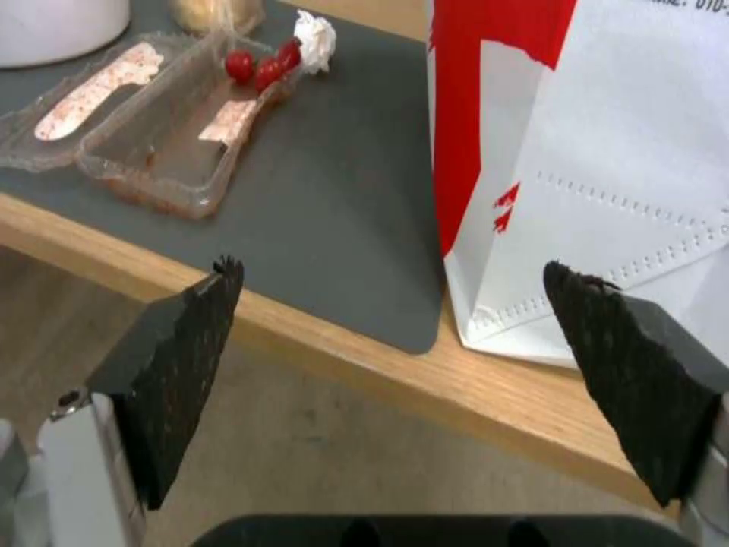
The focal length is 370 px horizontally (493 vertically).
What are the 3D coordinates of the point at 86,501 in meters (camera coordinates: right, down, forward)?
(-0.047, 0.029, 0.062)

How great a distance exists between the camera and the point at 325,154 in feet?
1.11

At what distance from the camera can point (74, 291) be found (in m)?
1.11

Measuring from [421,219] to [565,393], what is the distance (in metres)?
0.14

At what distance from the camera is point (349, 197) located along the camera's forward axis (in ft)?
1.02

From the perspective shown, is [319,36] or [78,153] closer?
[78,153]

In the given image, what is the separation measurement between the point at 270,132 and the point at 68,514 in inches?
12.51

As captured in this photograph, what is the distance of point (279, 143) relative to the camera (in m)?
0.34

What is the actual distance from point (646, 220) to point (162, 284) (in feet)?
0.93

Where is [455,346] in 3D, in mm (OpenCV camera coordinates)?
(57, 36, 237)

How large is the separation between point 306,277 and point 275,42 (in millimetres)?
310

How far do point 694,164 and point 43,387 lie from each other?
4.208 feet

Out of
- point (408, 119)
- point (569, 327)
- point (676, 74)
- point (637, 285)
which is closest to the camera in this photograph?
point (569, 327)

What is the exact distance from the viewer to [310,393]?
1.03 metres

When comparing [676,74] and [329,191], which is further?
[329,191]

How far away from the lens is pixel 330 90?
0.41m

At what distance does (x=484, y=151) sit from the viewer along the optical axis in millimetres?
193

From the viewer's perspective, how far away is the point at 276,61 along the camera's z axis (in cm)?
35.4

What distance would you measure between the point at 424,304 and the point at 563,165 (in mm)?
110

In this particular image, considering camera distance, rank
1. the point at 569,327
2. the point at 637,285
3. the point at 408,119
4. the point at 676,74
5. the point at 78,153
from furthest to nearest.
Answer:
the point at 408,119, the point at 78,153, the point at 637,285, the point at 676,74, the point at 569,327

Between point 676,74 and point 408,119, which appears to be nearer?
point 676,74

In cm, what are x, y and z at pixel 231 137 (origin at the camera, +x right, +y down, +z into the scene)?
(-11.6, -8.7, 31.6)

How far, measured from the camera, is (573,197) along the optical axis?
181 mm
